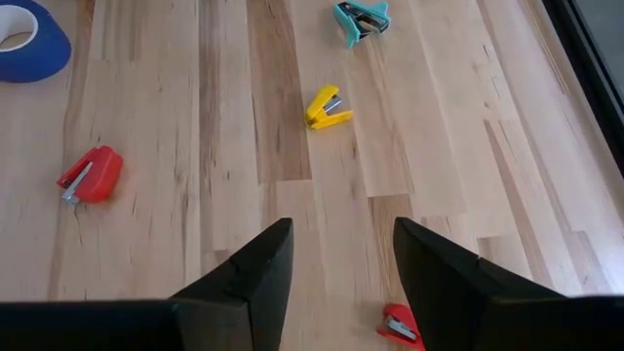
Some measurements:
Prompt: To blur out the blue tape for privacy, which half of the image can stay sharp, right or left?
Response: Right.

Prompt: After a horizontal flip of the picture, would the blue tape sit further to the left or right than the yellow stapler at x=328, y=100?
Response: Right.

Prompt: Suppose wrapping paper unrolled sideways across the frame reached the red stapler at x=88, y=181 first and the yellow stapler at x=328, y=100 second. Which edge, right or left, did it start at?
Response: Left.

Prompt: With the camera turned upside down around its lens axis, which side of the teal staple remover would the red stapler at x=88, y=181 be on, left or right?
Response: Right.

